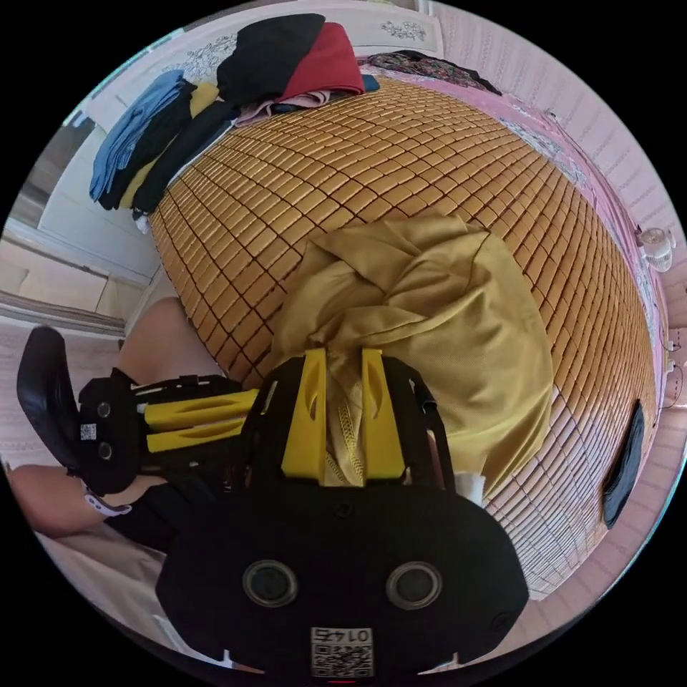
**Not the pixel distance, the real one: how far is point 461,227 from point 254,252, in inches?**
About 9 inches, straight-line.

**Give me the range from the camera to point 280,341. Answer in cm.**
Depth: 15 centimetres.

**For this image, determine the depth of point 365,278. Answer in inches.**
Roughly 6 inches from the viewpoint.

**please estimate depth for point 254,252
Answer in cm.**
20 centimetres or so.

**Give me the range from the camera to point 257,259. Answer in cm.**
Close to 20 centimetres.

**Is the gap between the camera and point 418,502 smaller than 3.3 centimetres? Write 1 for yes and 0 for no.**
0

